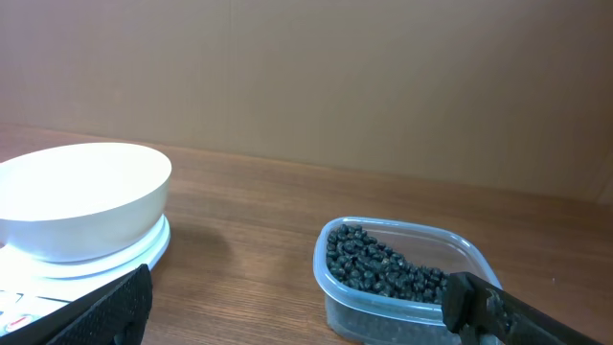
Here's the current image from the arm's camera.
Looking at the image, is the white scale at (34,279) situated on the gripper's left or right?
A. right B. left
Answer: B
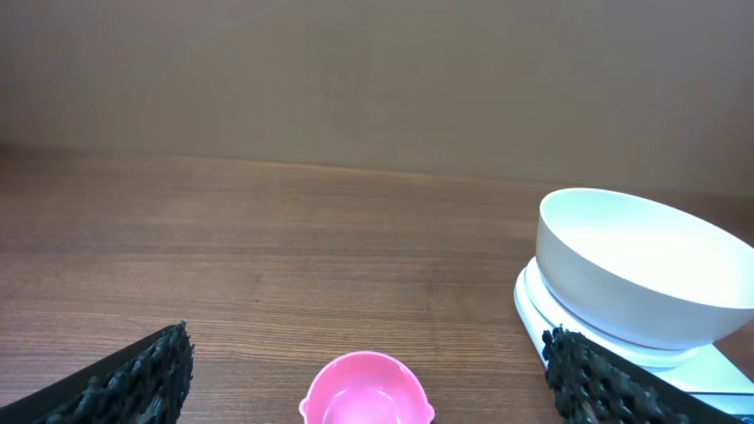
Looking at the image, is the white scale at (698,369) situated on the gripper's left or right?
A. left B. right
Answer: B
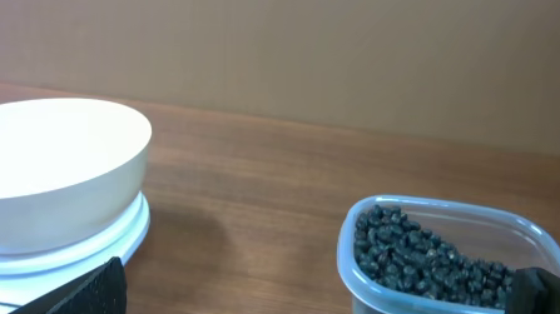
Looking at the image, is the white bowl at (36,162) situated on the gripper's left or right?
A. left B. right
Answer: A
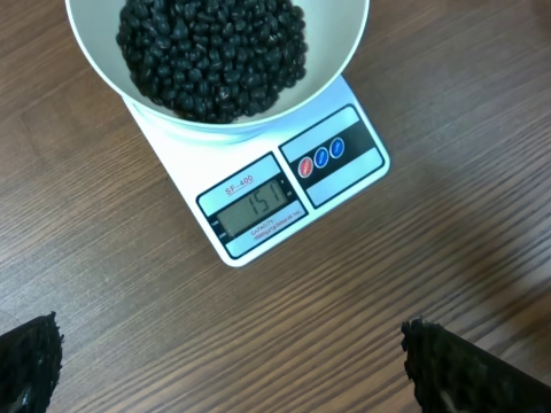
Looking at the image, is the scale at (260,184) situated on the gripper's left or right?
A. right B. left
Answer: A
